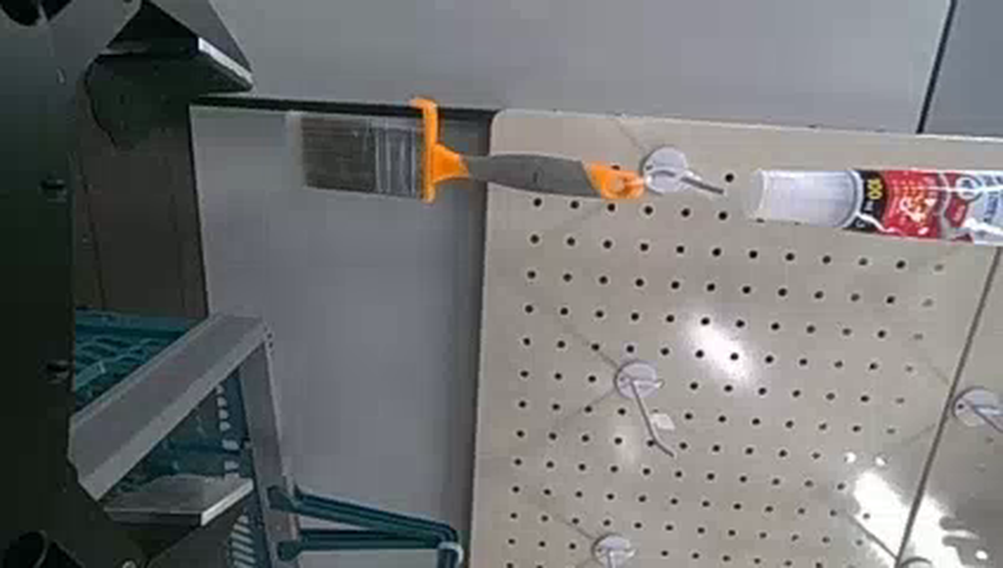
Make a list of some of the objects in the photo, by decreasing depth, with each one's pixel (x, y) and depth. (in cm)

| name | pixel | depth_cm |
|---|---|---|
| white pegboard hook | [639, 379] | 43.6 |
| beige pegboard | [689, 379] | 43.5 |
| white pegboard hook | [665, 169] | 37.8 |

